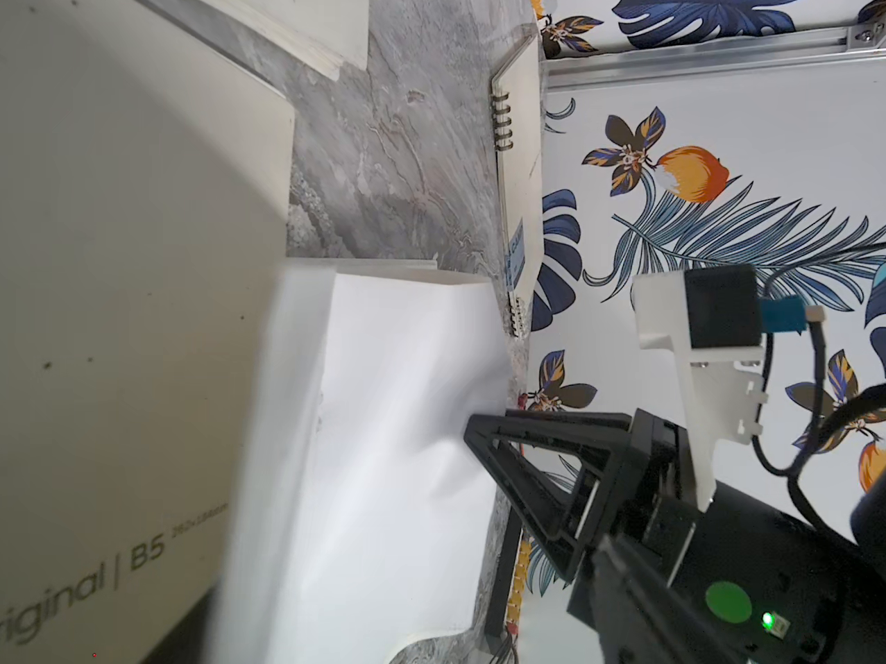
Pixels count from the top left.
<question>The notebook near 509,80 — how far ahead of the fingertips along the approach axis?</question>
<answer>Approx. 392mm.</answer>
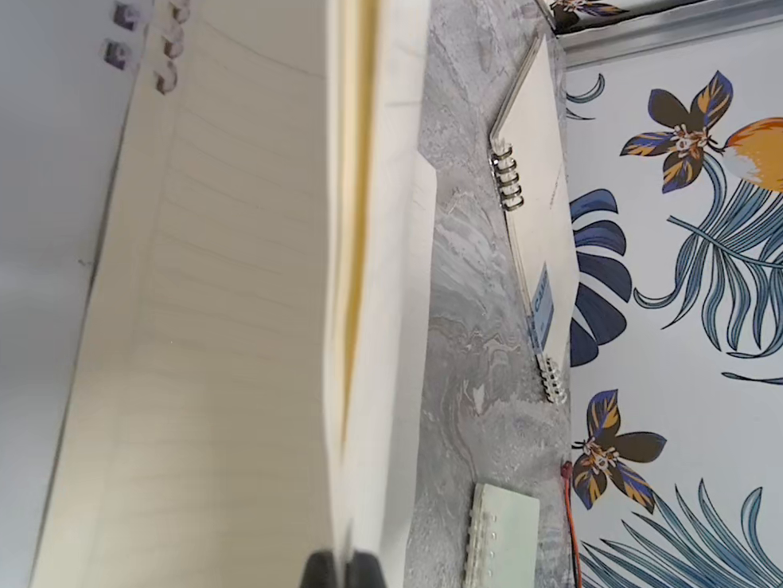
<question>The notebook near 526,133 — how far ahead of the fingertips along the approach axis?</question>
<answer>Approx. 369mm.</answer>
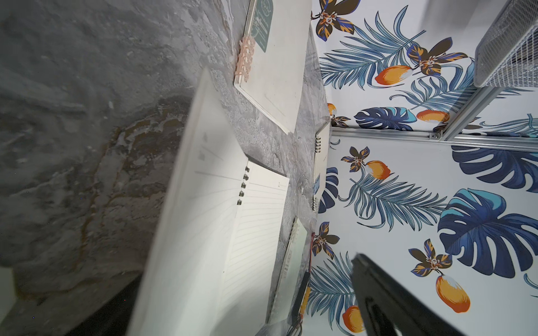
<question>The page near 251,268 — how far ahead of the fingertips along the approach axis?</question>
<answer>Approx. 123mm.</answer>
